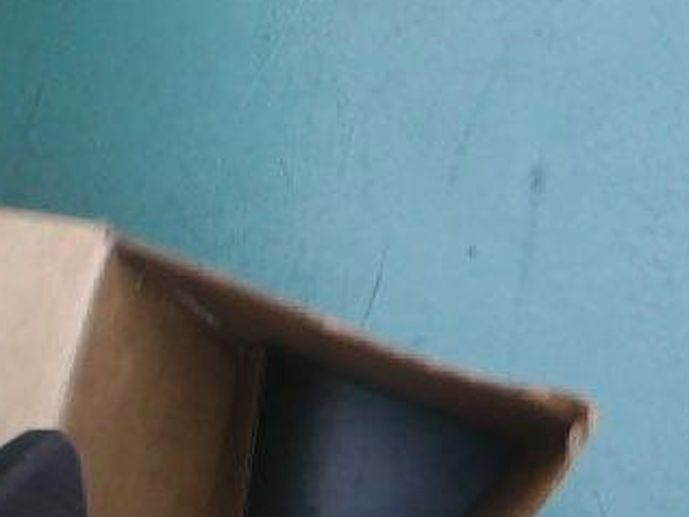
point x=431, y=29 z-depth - 0.419 m
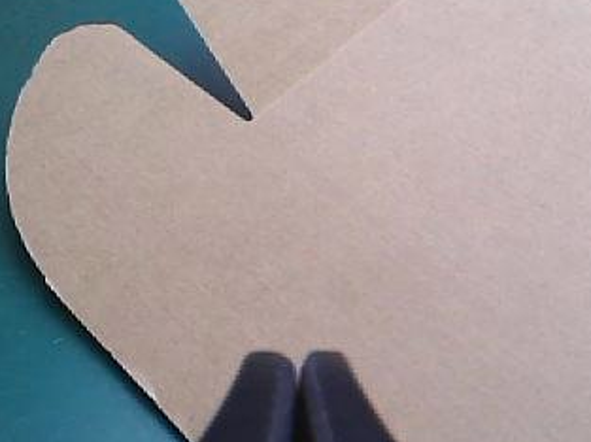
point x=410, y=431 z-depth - 0.274 m
